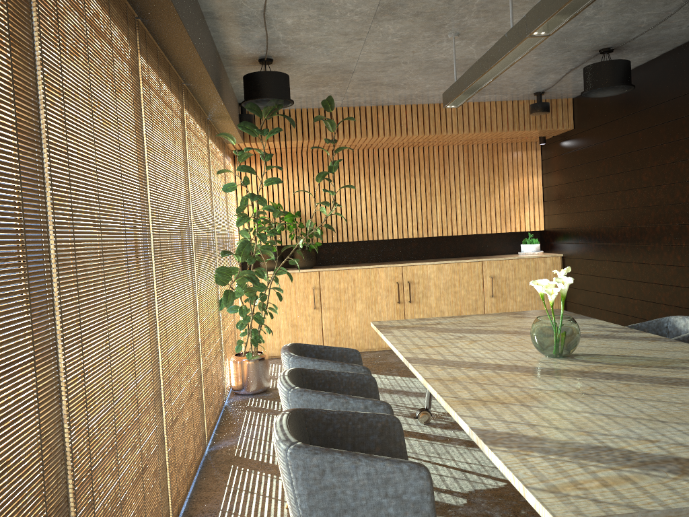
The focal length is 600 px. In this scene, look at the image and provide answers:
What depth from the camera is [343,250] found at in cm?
958

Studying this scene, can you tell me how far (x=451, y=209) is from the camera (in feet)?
31.2

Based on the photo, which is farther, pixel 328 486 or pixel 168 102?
pixel 168 102

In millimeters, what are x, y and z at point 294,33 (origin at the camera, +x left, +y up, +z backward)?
(429, 1926, -5105)

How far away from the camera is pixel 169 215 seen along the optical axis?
4047 millimetres

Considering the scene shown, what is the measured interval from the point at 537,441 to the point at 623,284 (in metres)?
5.87

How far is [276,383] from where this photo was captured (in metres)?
7.23

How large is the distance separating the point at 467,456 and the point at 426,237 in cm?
545

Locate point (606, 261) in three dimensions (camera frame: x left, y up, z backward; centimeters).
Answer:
(-342, -4, -780)

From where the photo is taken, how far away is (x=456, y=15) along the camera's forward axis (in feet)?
16.0

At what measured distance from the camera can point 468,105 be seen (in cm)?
832

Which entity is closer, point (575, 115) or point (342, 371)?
point (342, 371)

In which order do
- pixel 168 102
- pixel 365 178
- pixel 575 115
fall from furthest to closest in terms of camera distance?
pixel 365 178 → pixel 575 115 → pixel 168 102

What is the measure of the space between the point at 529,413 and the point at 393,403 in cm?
361

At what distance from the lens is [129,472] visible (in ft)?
9.12

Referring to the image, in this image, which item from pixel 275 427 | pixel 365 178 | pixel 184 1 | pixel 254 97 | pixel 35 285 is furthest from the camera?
pixel 365 178

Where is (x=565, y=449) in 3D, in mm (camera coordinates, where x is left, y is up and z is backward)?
(-804, -694, -2170)

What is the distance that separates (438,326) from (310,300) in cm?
391

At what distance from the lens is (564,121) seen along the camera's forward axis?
8.44 m

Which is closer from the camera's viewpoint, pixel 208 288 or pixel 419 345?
pixel 419 345

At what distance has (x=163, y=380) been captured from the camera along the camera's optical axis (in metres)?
3.55

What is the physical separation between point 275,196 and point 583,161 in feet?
14.8

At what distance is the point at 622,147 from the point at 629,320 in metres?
2.11
